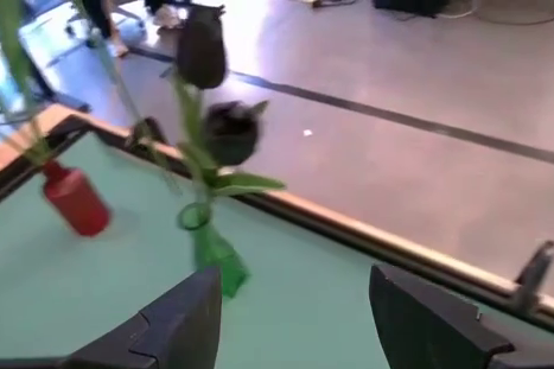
[request] If the robot visits the red vase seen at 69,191 first and then the black flower seen at 202,53, which way does it travel between them, left or right?
[reply] right
[request] If the image is rotated 180 degrees, which side of the black flower seen at 202,53 does the red vase end up on: left or right?
[reply] right
